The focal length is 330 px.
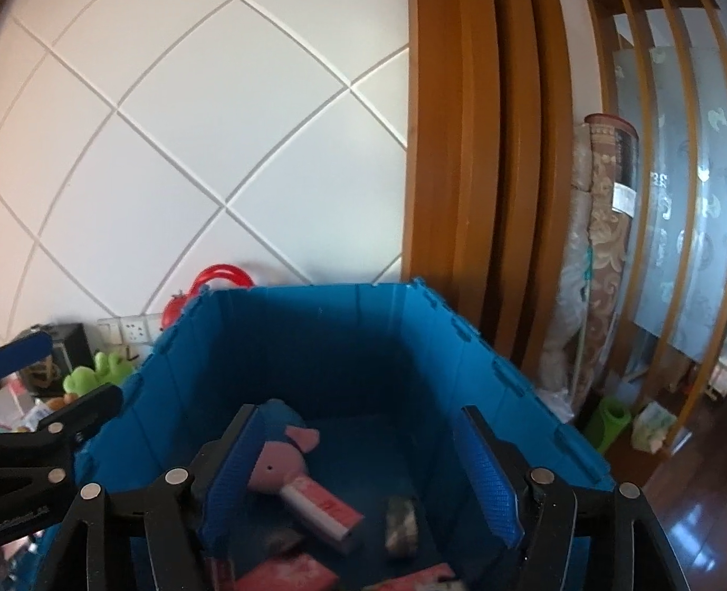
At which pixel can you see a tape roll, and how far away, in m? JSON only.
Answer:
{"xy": [402, 527], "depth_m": 0.344}

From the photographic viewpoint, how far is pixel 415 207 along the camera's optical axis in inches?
28.05

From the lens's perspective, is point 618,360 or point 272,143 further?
point 618,360

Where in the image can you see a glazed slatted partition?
(683, 174)

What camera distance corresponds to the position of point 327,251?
2.642ft

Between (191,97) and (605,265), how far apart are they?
1260 mm

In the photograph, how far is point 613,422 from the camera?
0.832 metres

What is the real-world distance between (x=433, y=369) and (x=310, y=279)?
0.448 m

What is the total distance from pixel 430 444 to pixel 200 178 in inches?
28.79

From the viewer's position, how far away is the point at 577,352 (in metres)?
0.921

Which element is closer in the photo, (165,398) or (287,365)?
(165,398)

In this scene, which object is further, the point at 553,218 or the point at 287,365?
the point at 553,218

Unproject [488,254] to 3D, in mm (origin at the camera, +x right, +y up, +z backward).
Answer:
(305, 105, -753)

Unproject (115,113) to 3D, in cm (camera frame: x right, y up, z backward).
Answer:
(-60.2, 46.8, -53.4)

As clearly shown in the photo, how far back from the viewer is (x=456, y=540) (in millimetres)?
321

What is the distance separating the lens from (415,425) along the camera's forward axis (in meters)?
0.512

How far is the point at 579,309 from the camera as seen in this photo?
85.0 cm

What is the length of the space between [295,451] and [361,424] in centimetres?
19.6

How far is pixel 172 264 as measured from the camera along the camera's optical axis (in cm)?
70.5
